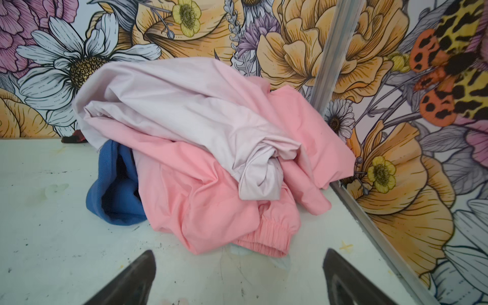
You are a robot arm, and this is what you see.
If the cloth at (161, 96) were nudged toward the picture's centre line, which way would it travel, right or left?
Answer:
right
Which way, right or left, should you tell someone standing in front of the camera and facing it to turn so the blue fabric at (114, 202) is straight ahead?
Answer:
right
